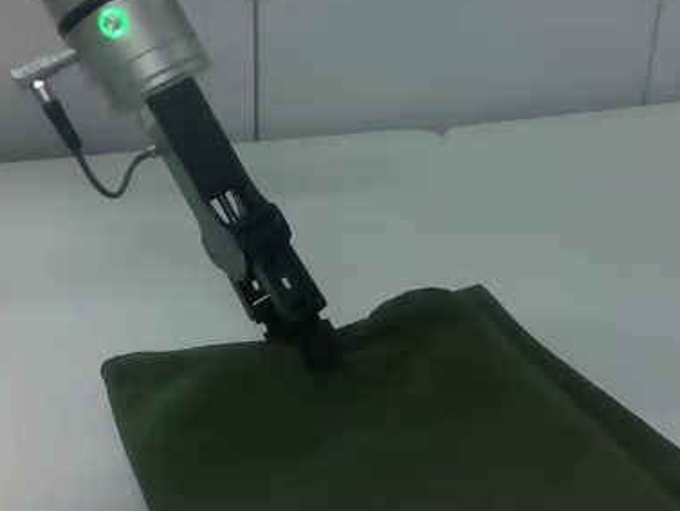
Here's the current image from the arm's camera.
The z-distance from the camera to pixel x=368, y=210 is 0.791 m.
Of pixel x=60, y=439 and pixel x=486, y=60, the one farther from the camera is pixel x=486, y=60.
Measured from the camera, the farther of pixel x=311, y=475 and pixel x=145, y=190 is pixel x=145, y=190.
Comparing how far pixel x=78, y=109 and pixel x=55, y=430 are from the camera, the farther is pixel x=78, y=109.
